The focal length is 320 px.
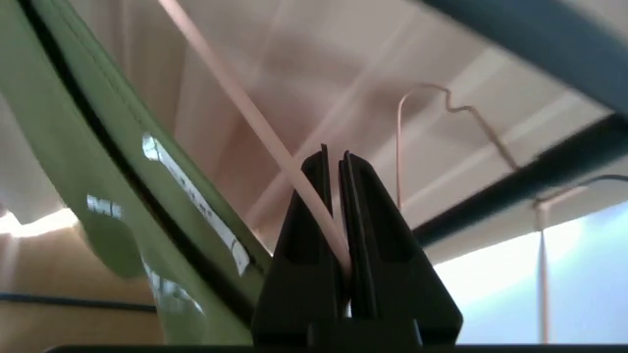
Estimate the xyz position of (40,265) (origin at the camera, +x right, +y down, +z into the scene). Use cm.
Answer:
(-69.5, 22.4, 78.9)

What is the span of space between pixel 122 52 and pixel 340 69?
0.963ft

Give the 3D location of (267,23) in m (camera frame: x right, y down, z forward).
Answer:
(-0.055, -0.189, 0.382)

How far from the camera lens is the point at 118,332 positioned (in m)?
0.804

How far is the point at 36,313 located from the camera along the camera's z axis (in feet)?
2.465

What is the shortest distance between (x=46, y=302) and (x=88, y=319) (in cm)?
10.5

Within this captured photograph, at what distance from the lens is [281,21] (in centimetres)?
38.0

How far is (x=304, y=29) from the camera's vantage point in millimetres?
393

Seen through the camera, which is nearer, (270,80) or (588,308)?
(270,80)

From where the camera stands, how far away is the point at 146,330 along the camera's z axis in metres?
0.830

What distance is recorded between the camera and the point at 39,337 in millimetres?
739

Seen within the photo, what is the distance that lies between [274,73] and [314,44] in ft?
0.242

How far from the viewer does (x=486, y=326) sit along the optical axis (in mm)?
972

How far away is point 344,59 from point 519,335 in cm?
93.3

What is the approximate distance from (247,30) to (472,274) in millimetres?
1013

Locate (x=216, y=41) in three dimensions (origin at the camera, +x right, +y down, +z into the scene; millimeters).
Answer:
(-123, -174, 400)

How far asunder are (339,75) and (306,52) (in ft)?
0.209

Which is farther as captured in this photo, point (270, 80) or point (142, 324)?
point (142, 324)

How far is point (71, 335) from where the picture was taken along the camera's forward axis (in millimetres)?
767

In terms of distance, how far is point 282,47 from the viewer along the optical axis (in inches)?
16.35
